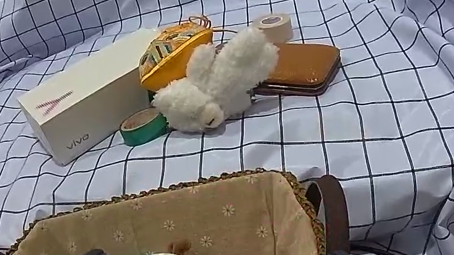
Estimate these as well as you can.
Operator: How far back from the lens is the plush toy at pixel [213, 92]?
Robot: Maybe 13.7 in.
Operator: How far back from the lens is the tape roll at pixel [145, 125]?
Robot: Maybe 14.7 in.
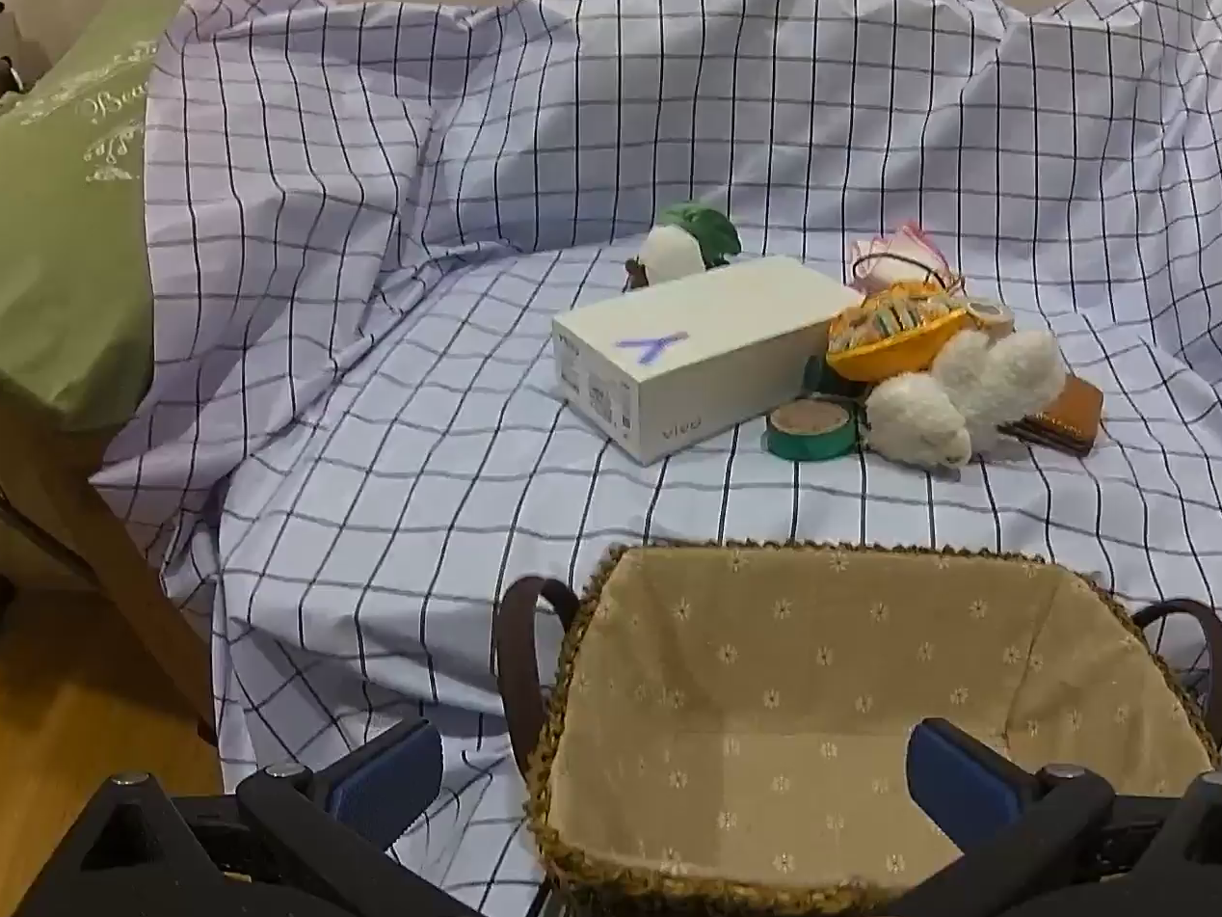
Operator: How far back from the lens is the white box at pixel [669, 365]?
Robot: Maybe 13.7 in.
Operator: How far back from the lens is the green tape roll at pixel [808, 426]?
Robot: Maybe 14.4 in.
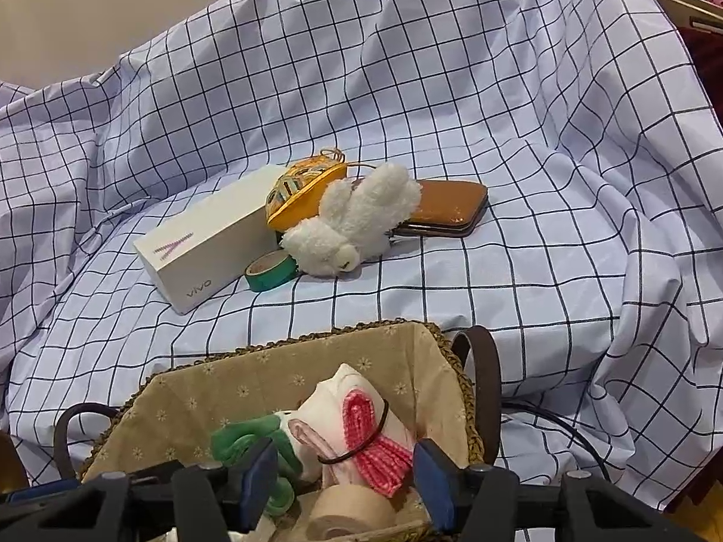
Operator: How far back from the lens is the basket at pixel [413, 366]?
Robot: Maybe 12.0 in.
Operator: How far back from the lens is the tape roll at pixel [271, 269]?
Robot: Maybe 14.2 in.
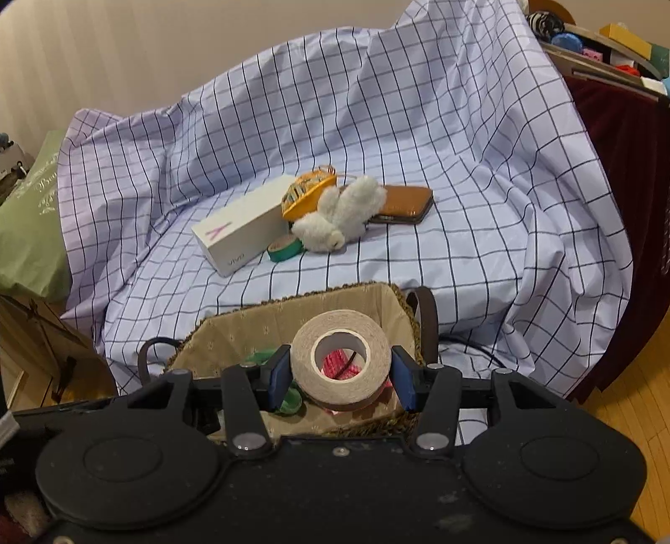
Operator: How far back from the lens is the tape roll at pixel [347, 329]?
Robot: Maybe 5.2 in.
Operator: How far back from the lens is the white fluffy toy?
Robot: Maybe 13.6 in.
